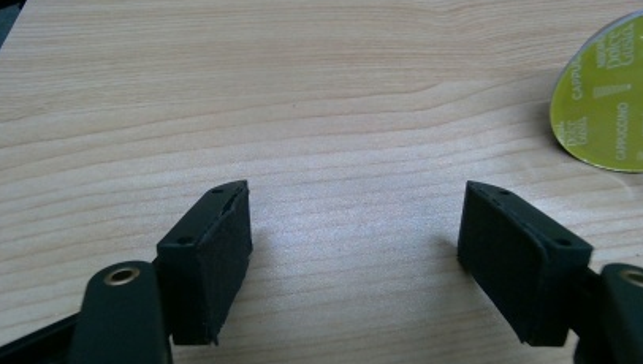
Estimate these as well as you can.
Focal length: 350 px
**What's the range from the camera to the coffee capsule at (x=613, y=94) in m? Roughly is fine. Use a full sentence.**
The coffee capsule at (x=613, y=94) sits 0.11 m from the camera.

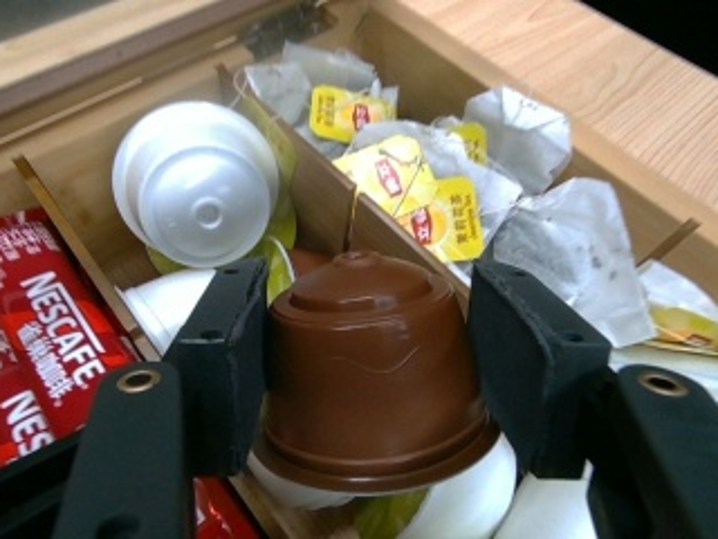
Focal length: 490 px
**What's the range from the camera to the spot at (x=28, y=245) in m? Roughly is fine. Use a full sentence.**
The spot at (x=28, y=245) sits 0.13 m from the camera.

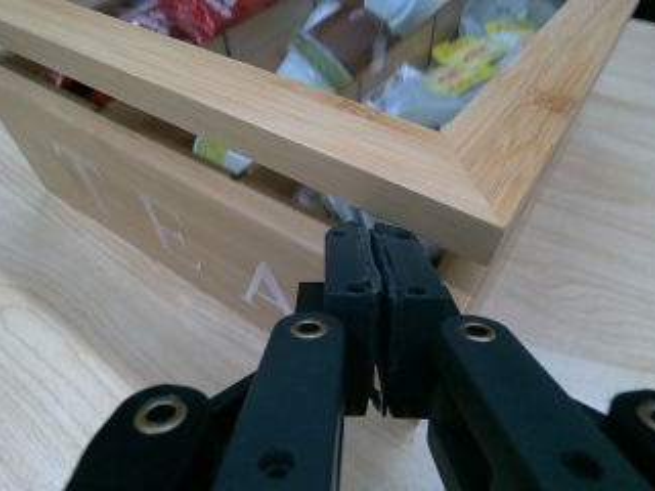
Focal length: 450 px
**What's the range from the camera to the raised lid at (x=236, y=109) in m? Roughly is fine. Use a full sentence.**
The raised lid at (x=236, y=109) sits 0.10 m from the camera.

